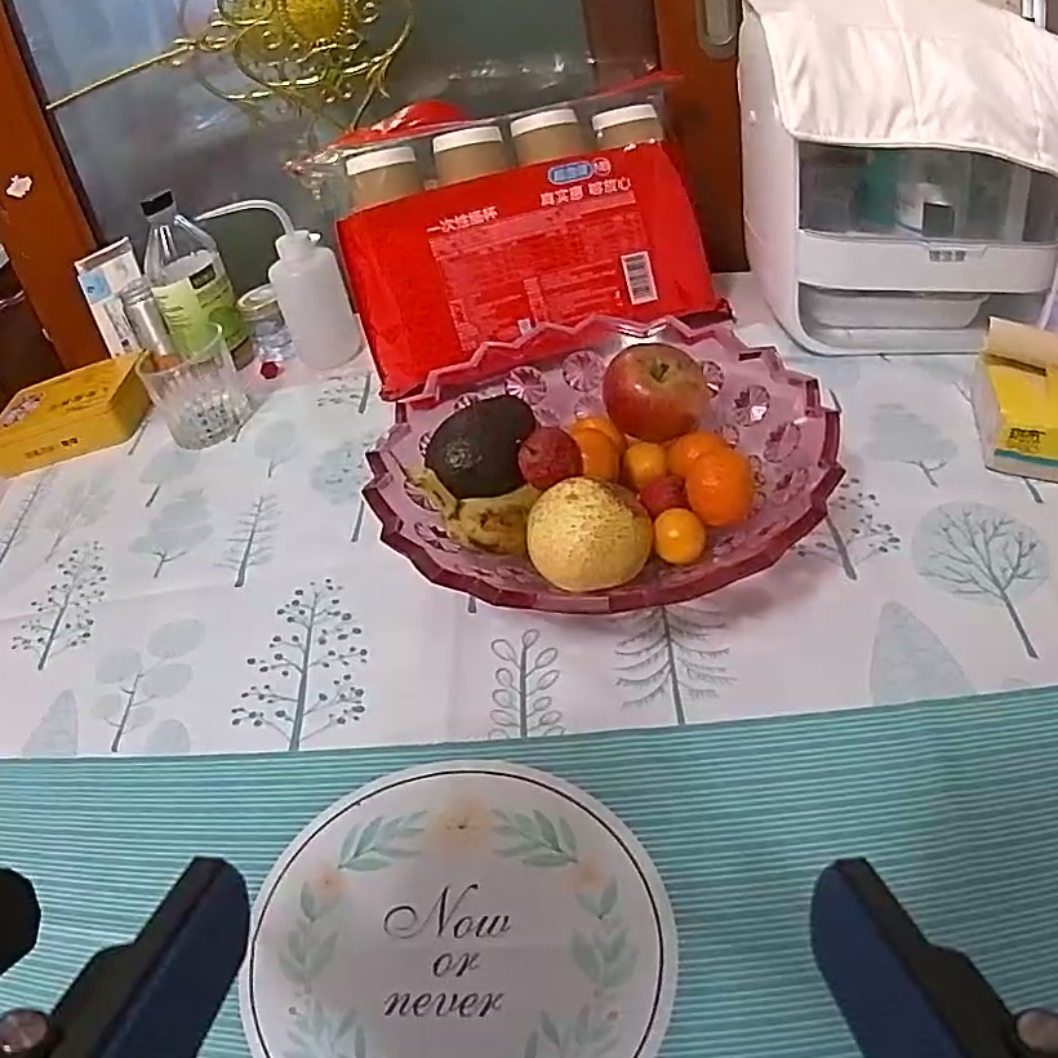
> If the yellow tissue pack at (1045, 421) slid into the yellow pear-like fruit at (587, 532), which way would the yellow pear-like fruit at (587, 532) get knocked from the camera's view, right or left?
left
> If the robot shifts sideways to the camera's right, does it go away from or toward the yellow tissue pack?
toward
